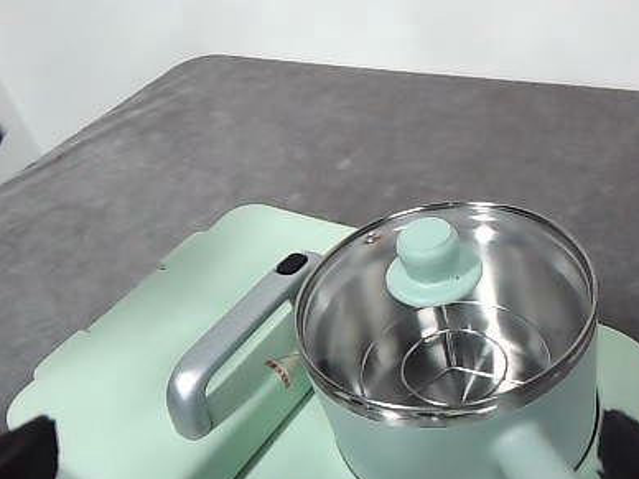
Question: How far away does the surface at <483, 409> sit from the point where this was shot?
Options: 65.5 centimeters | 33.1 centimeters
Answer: 33.1 centimeters

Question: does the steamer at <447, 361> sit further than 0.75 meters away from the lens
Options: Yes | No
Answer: No

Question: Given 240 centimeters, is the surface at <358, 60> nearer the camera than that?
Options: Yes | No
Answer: Yes

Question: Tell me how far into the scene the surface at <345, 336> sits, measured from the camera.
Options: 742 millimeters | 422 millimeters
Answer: 422 millimeters

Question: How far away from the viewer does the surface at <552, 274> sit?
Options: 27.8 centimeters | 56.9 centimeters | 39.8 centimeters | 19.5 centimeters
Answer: 39.8 centimeters

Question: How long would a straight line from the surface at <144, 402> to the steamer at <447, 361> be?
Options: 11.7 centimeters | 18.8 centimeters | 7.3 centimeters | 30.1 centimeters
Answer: 18.8 centimeters

